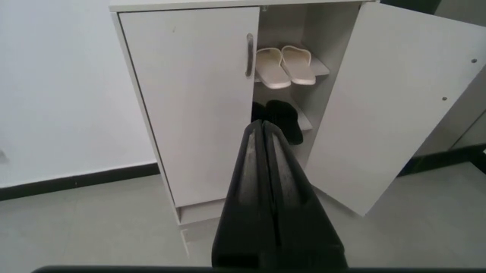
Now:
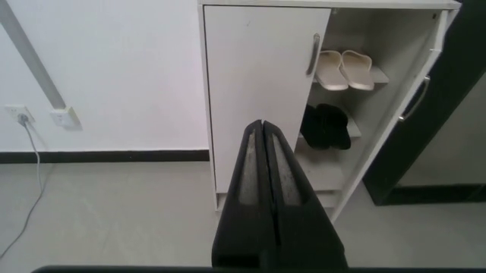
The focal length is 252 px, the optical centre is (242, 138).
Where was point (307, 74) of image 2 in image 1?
[247, 76]
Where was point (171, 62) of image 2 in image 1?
[103, 75]
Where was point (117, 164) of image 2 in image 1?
[61, 193]
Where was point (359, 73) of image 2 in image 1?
[300, 68]
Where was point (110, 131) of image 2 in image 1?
[46, 158]
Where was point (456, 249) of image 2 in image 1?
[409, 219]
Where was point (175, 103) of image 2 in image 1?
[116, 118]
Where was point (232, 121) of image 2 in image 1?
[177, 133]
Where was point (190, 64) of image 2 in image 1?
[126, 74]
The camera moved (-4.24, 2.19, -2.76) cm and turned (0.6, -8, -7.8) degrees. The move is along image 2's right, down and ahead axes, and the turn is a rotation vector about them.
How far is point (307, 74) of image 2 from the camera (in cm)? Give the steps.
In image 1: (247, 76)
Lens distortion: small
Corrected for the turn = (247, 76) rotated by (-0.6, 8, 7.8) degrees = (291, 82)
Disparity in x = 291 - 307 = -16 px
Pixels from centre = 291 - 242 = 49 px
Depth = (focal length * move right - pixels from centre * move ahead) / disparity = (252 * (-4.24) - 49 * (-2.76)) / (-16) = (-1068.48 - (-135.24)) / (-16) = -933.24 / (-16) = 58.3 cm
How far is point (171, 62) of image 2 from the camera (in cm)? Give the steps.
In image 1: (103, 75)
Lens distortion: small
Corrected for the turn = (103, 75) rotated by (-0.6, 8, 7.8) degrees = (155, 67)
Disparity in x = 155 - 171 = -16 px
Pixels from centre = 155 - 242 = -87 px
Depth = (focal length * move right - pixels from centre * move ahead) / disparity = (252 * (-4.24) - (-87) * (-2.76)) / (-16) = (-1068.48 - 240.12) / (-16) = -1308.6 / (-16) = 81.8 cm
